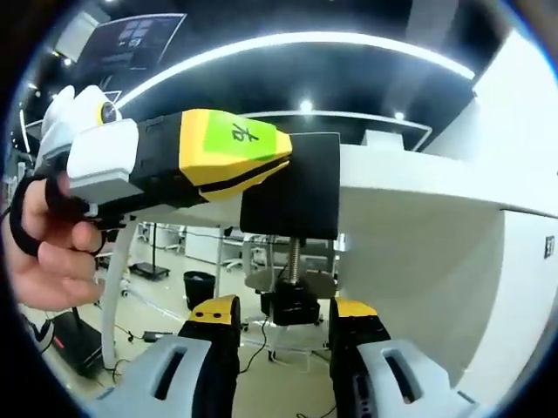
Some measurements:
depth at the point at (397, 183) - 8.0 cm.
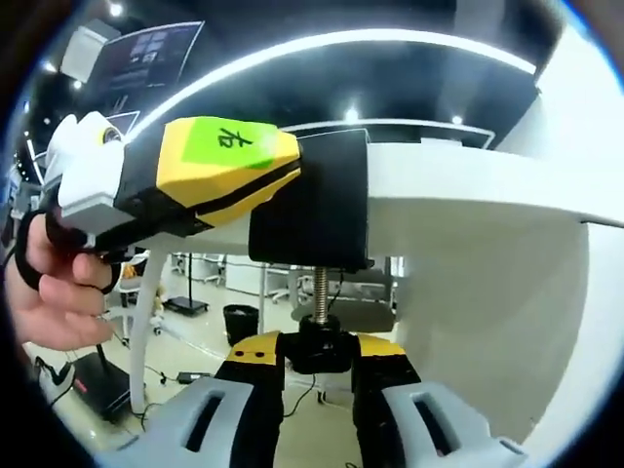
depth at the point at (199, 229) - 7.9 cm.
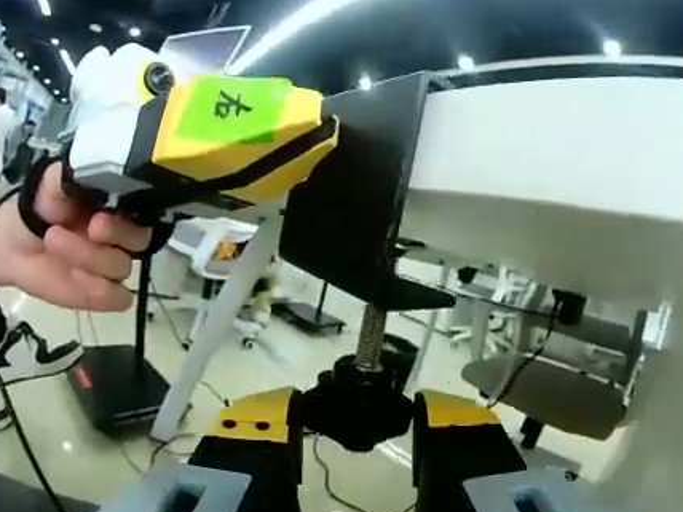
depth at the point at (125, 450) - 65.2 cm.
